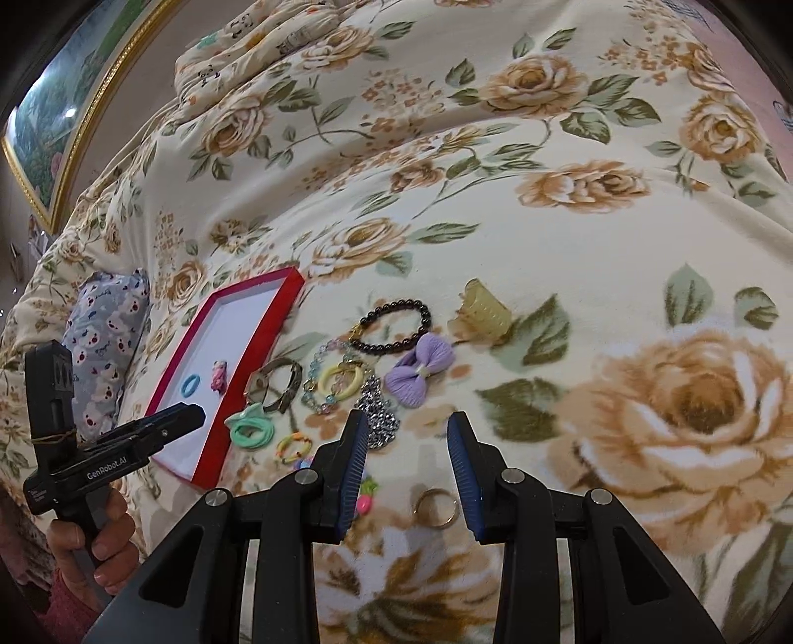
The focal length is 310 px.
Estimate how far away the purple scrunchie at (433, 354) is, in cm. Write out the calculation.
True size ≈ 4.9 cm
Edge pixels: (396, 398), (446, 341)
Apparent size = √((446 - 396)² + (398 - 341)²) = 76 px
Distance from the camera = focal length · true size / apparent size = 310 · 4.9 / 76 = 20.0 cm
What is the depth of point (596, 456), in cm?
12.1
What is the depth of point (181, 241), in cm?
57.6
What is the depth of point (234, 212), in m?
0.545
